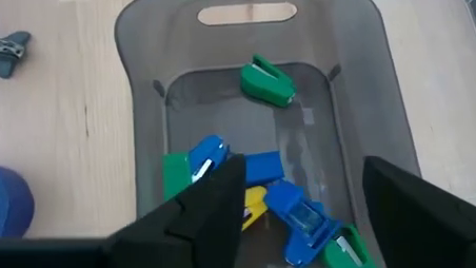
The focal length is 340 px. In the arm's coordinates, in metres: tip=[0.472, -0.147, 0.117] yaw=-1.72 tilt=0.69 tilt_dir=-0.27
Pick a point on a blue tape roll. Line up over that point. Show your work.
Blue tape roll: at (2, 187)
Going straight down, the gripper lands at: (278, 198)
Gap right in the image: about -0.162 m
Gap up in the image: about 0.005 m
Image right, in the arm's axes = (cos(yaw), sin(yaw)) = (cos(-1.72), sin(-1.72)) = (-0.149, -0.989)
Image up, in the arm's axes = (-sin(yaw), cos(yaw)) = (0.989, -0.149)
Move = gap right * image right + gap up * image up = -0.162 * (-0.149, -0.989) + 0.005 * (0.989, -0.149) = (0.029, 0.159) m
New position = tip + move = (0.472, -0.147) + (0.029, 0.159) = (0.501, 0.012) m
Length of the move = sqrt(0.029^2 + 0.159^2) = 0.162 m
Lined up before the move (within 0.02 m)? 0.162 >= 0.02, so no
